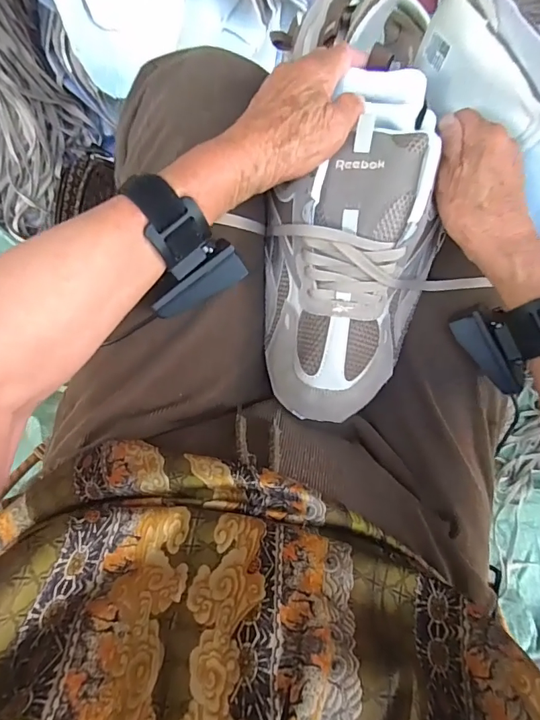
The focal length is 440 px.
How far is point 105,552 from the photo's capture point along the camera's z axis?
218mm

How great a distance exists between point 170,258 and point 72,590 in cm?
18.1

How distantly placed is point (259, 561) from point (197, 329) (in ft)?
0.58

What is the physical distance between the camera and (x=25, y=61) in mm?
642

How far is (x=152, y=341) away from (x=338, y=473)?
0.17 m

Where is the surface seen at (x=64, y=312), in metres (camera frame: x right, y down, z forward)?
(-0.109, -0.025, 0.236)

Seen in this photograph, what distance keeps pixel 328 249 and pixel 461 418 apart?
0.17 meters

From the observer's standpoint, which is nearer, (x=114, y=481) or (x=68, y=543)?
(x=68, y=543)

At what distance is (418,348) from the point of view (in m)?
0.36

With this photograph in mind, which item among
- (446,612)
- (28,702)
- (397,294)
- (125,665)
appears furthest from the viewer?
(397,294)

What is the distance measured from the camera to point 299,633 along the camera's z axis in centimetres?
19.4

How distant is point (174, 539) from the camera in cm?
23.4

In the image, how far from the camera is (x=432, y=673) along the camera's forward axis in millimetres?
211

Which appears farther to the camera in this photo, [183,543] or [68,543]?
[183,543]

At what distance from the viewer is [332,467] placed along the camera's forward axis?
31.6cm

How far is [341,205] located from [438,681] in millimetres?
279

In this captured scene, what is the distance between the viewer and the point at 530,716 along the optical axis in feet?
0.56

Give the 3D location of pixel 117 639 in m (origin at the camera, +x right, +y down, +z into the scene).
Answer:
(-0.065, 0.118, 0.188)

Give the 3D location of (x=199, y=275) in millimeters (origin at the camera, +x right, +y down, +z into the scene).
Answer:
(-48, -57, 301)

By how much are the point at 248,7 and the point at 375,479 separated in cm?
70.7

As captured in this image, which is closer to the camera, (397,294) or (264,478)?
(264,478)

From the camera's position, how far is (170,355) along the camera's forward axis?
334 mm

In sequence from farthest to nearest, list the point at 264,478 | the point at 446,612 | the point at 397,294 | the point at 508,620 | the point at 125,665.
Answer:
the point at 508,620 > the point at 397,294 > the point at 264,478 > the point at 446,612 > the point at 125,665
